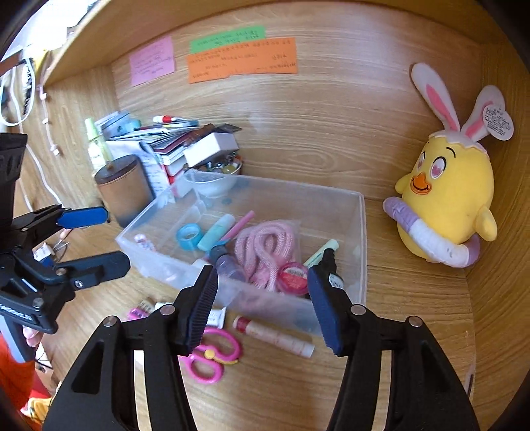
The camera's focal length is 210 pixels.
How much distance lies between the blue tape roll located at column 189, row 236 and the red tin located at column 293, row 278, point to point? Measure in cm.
16.9
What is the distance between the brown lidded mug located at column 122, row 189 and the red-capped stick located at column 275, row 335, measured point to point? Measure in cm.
30.4
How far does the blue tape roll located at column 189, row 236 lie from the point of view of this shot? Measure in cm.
28.1
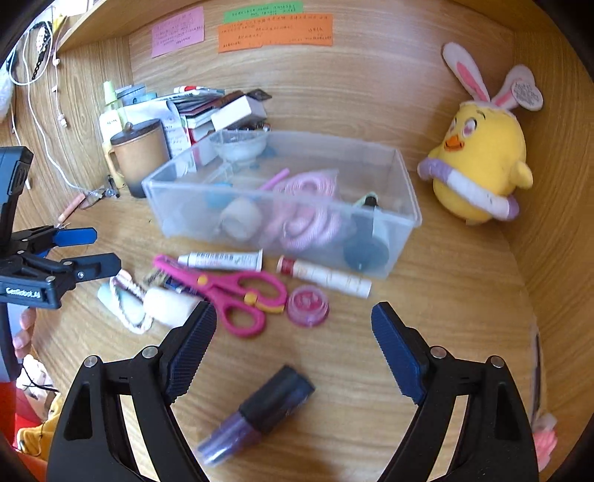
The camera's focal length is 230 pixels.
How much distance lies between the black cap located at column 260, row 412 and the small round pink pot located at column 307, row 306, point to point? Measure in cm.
8.7
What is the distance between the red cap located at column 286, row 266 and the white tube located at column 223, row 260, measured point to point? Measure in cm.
5.9
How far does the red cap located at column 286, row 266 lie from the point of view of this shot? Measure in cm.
19.9
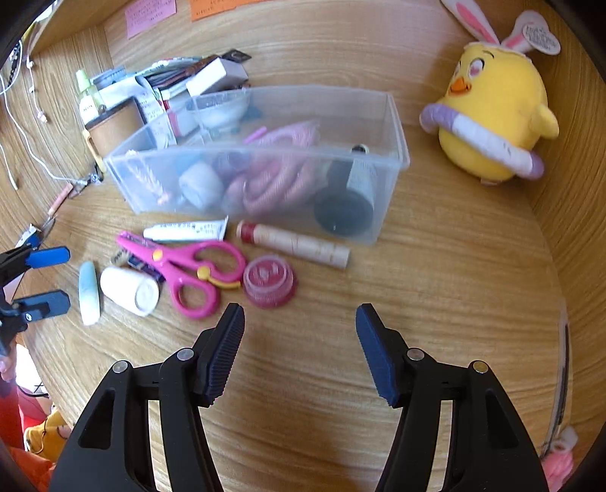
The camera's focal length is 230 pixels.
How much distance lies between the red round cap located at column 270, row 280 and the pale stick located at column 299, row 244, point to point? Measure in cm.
3.2
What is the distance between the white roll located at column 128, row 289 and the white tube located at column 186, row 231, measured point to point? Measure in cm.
6.9
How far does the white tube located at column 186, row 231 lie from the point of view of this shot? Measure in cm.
17.5
